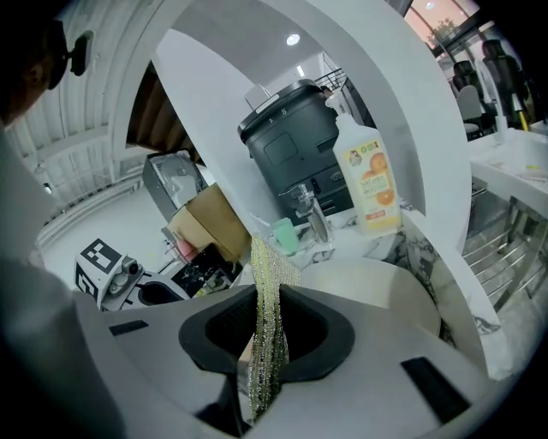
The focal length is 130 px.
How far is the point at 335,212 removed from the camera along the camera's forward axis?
2.203ft

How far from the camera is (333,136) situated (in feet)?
1.714

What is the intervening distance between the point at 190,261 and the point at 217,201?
1.276 ft

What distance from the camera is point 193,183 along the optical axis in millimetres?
1438

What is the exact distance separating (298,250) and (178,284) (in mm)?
609

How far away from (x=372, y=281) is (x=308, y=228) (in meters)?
0.232

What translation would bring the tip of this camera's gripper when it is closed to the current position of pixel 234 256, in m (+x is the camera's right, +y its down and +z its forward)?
(-0.240, 0.180, 0.696)

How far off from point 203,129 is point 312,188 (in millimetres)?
780

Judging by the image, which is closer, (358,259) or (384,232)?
(384,232)

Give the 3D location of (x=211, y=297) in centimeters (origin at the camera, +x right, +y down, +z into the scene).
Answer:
(-3.9, 5.0, 7.2)

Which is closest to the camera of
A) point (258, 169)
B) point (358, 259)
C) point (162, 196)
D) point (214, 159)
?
point (358, 259)

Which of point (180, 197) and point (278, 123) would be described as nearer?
point (278, 123)

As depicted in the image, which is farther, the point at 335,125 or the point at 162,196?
the point at 162,196

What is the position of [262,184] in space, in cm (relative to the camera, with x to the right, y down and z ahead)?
(-8.0, -28.6, 101.3)

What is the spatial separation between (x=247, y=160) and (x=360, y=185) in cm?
90.9

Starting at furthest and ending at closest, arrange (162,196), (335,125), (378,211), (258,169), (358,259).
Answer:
(162,196) > (258,169) > (335,125) > (358,259) > (378,211)

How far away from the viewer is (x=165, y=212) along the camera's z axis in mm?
1364

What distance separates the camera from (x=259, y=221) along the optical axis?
33.86 inches

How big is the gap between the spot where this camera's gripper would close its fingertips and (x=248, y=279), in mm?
264

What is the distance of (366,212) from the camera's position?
0.801ft

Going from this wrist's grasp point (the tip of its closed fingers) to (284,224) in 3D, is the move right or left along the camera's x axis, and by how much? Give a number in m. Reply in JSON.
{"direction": "right", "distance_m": 0.042}

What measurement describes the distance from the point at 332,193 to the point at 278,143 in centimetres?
38.1

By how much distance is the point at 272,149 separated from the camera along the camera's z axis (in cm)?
64.2

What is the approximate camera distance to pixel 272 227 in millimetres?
400

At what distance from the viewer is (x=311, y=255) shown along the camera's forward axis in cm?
34.5

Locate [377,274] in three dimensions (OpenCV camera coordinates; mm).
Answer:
(242, 126, 240)

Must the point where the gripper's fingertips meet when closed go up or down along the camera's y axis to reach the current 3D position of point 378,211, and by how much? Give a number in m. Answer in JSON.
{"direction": "up", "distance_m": 0.073}
